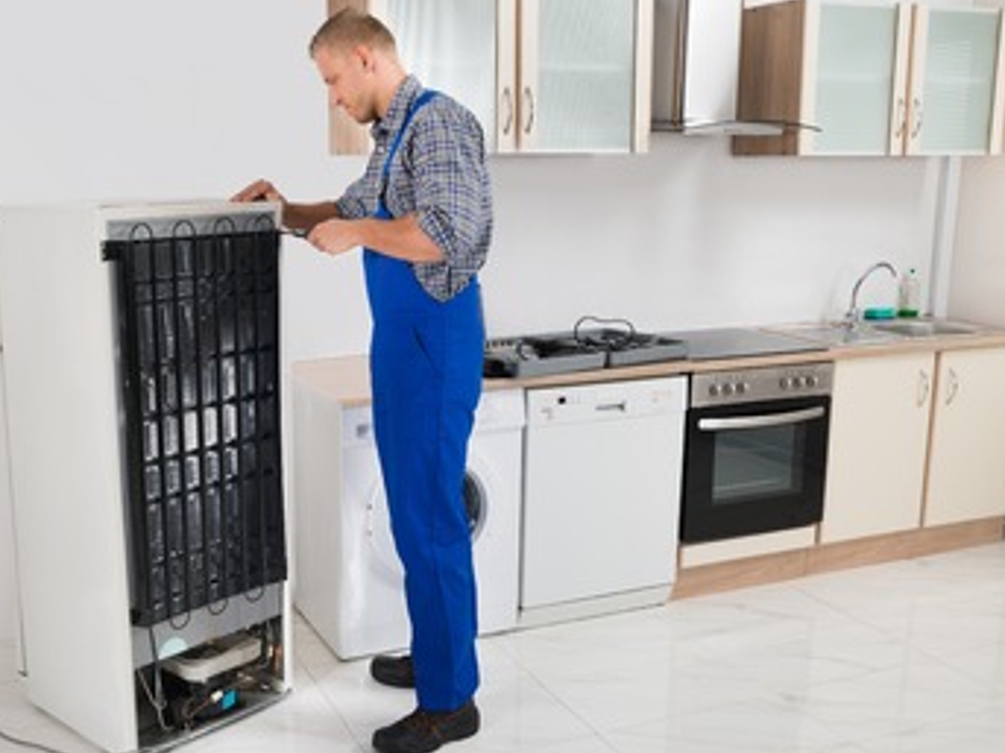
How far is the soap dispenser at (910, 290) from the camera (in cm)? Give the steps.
Endpoints: (909, 268), (909, 317)
Actual size: about 19.6 cm
Apparent size = 317 - 268 = 49 px
Focal length: about 1130 px
Distance = focal length * actual size / apparent size = 1130 * 19.6 / 49 = 452.0 cm
